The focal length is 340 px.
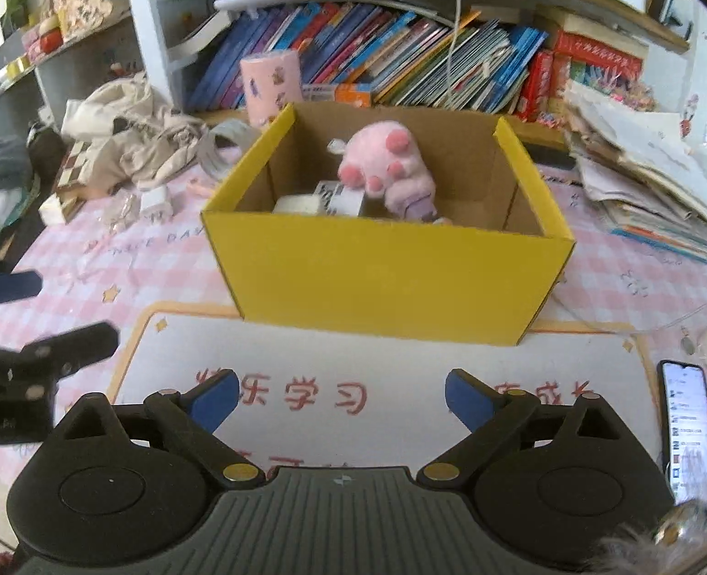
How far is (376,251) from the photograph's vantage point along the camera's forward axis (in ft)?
0.679

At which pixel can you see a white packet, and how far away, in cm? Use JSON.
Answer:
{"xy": [340, 199], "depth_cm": 33.4}

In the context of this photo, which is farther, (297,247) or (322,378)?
(322,378)

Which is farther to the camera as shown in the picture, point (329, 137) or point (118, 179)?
point (118, 179)

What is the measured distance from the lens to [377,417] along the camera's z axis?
0.233 m

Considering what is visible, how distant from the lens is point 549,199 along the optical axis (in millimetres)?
209

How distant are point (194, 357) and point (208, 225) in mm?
123

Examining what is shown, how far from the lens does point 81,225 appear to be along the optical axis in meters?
0.411

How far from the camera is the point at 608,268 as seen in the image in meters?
0.328

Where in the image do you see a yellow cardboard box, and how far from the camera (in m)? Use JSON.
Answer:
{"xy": [388, 279], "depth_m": 0.224}

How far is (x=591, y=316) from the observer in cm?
28.4

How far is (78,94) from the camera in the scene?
0.567 m

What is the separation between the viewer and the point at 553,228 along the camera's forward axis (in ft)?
0.666

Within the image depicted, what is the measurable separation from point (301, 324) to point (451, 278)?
129mm

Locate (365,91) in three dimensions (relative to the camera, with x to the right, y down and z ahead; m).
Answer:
(0.021, -0.312, 0.482)

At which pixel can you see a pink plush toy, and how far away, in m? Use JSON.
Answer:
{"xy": [391, 168], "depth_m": 0.313}

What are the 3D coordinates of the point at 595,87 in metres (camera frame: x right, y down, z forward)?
(0.440, -0.358, 0.418)

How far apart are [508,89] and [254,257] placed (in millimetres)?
542

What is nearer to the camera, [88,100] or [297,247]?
[297,247]

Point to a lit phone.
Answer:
(685, 431)

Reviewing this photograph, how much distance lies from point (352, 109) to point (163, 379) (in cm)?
32.7
